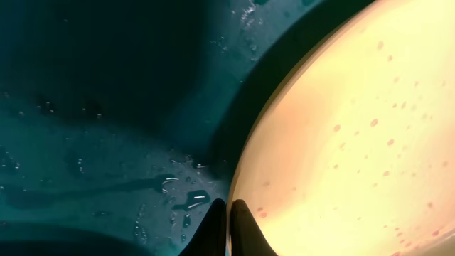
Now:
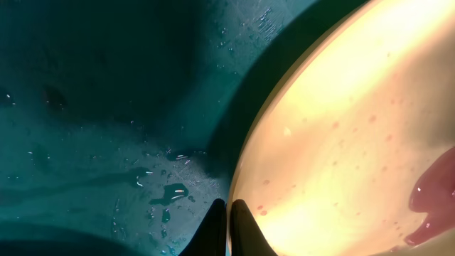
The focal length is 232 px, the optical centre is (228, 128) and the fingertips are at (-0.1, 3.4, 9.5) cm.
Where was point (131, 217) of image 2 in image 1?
[154, 222]
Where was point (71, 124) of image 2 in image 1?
[104, 132]
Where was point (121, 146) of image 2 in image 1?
[150, 154]
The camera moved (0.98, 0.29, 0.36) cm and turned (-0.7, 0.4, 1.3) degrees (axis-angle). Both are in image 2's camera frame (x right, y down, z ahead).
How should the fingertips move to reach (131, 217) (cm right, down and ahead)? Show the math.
Match in image 1: (154, 222)
Lens distortion: small
Corrected for the turn = (154, 222) rotated by (0.7, -0.4, -1.3) degrees = (155, 221)
Shift in x = 155 - 131 = 24 px
Pixels from centre = 155 - 228 = -73 px
Depth = (focal length * move right - pixels from centre * move ahead) / shift = (232 * 0.98 - (-73) * 0.36) / 24 = (227.36 - (-26.28)) / 24 = 253.64 / 24 = 10.6 cm
Right of the camera = (x - centre x) * depth / focal length = (131 - 228) * 10.6 / 232 = -4.4 cm
Down from the camera = (y - centre y) * depth / focal length = (217 - 128) * 10.6 / 232 = 4.1 cm
Offset = (right, down, depth) - fingertips = (-4.4, 4.1, 10.6) - (-0.1, 3.4, 9.5) = (-4.3, 0.7, 1.1) cm
Between the fingers? maybe
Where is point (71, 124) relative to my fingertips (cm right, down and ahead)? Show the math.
Match in image 1: (104, 132)
Lens distortion: small
Corrected for the turn = (104, 132) rotated by (0.7, -0.4, -1.3) degrees = (102, 132)
Shift in x = 102 - 71 = 31 px
Pixels from centre = 102 - 228 = -126 px
Depth = (focal length * move right - pixels from centre * move ahead) / shift = (232 * 0.98 - (-126) * 0.36) / 31 = (227.36 - (-45.36)) / 31 = 272.72 / 31 = 8.8 cm
Right of the camera = (x - centre x) * depth / focal length = (71 - 228) * 8.8 / 232 = -6.0 cm
Down from the camera = (y - centre y) * depth / focal length = (124 - 128) * 8.8 / 232 = -0.2 cm
Offset = (right, down, depth) - fingertips = (-6.0, -0.2, 8.8) - (-0.1, 3.4, 9.5) = (-5.9, -3.6, -0.7) cm
Between the fingers? no
